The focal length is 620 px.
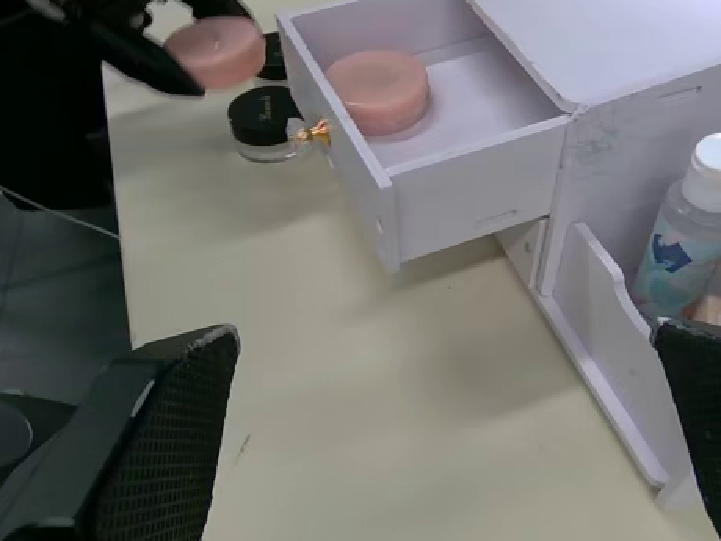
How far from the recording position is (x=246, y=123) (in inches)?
15.82

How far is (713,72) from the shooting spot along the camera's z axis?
23.5cm

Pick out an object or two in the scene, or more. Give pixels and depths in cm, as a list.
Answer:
- black compact [260,118]: 40.2 cm

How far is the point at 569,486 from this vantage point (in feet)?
0.832

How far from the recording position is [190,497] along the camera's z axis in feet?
0.260

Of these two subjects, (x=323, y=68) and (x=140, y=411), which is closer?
(x=140, y=411)

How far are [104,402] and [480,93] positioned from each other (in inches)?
11.36

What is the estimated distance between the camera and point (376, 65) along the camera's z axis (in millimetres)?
316

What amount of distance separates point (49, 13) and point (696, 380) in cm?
35.4

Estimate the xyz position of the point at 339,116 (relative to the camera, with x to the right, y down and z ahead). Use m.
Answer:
(-0.008, -0.062, 0.252)

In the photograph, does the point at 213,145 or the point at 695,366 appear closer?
the point at 695,366

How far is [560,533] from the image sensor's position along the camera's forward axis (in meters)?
0.240

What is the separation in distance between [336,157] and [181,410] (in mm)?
217

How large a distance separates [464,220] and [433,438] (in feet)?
0.325

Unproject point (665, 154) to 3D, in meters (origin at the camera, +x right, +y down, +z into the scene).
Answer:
(0.130, -0.049, 0.256)

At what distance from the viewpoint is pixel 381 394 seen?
29.0 cm

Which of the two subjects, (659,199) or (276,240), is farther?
(276,240)

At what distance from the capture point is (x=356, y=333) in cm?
31.6
